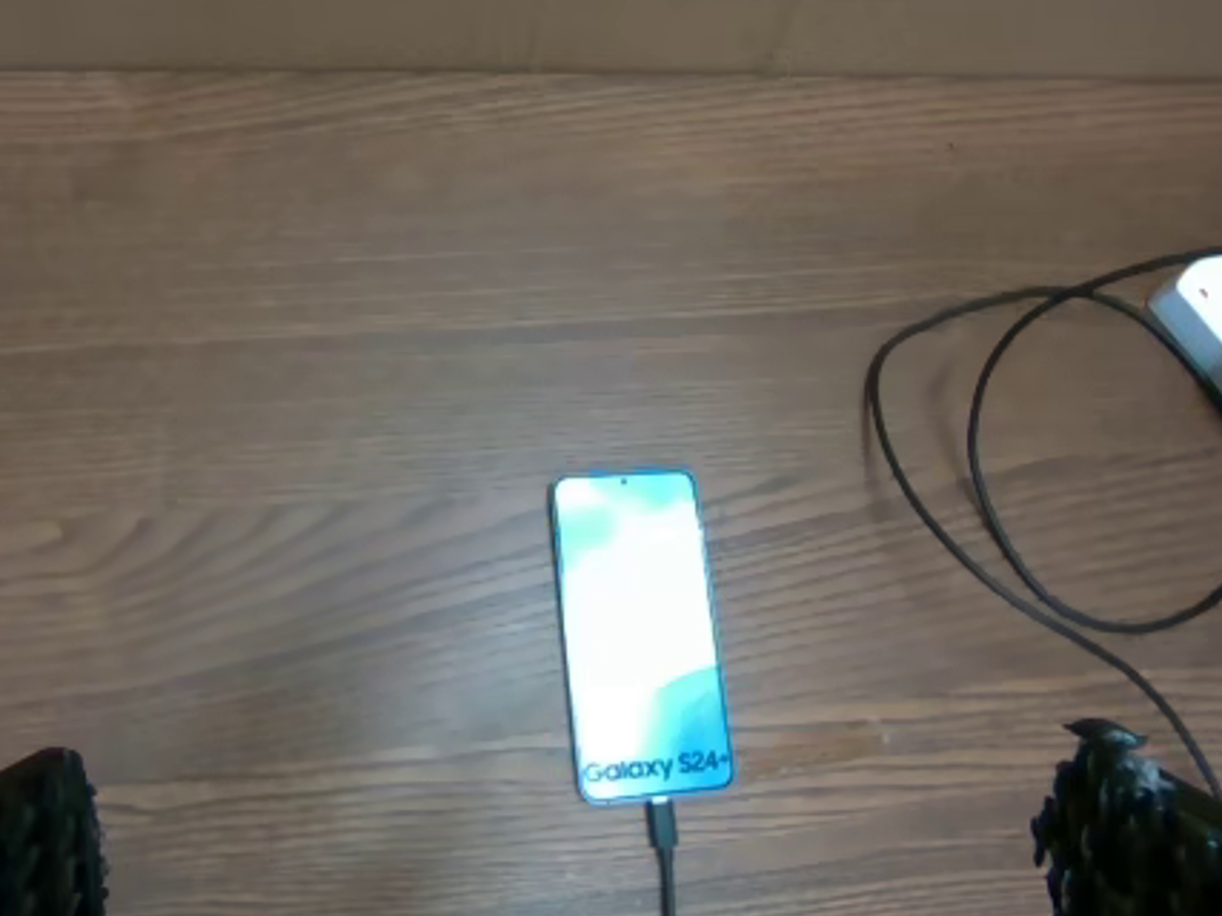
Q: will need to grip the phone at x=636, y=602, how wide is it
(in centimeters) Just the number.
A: 7.4
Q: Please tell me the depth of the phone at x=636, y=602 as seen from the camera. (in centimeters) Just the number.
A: 46.0
